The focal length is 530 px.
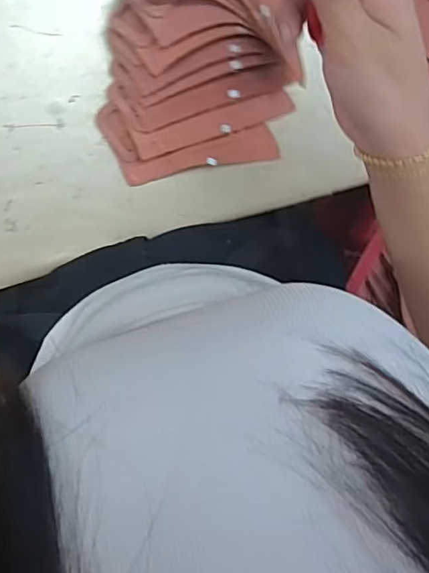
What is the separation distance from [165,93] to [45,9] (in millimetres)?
127

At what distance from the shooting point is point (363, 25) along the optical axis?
27.0 centimetres

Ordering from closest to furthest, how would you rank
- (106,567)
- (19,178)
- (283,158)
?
(106,567)
(19,178)
(283,158)

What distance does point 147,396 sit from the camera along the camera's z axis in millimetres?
253

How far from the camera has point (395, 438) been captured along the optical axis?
0.760 feet

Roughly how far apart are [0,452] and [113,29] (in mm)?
313

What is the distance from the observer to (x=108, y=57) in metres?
0.408

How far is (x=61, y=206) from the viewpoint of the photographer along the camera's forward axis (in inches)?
17.33

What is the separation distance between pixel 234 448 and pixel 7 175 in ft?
0.990

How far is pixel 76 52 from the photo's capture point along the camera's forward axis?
15.92 inches

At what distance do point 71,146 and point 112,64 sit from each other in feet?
0.252

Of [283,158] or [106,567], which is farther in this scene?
[283,158]

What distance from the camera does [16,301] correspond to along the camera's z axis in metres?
0.466

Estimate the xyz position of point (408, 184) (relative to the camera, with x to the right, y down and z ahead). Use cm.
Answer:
(10.5, -6.1, 31.9)

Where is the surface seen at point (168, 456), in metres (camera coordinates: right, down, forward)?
(-0.022, 0.068, 0.236)

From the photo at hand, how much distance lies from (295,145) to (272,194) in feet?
0.154

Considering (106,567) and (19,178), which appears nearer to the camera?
(106,567)

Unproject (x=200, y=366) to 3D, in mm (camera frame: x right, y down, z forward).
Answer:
(-9, 35, 262)

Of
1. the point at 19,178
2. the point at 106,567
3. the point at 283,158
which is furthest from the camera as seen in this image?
the point at 283,158

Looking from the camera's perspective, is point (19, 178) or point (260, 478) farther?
point (19, 178)

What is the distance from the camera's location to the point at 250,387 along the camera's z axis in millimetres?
251

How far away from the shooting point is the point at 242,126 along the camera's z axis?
1.436ft
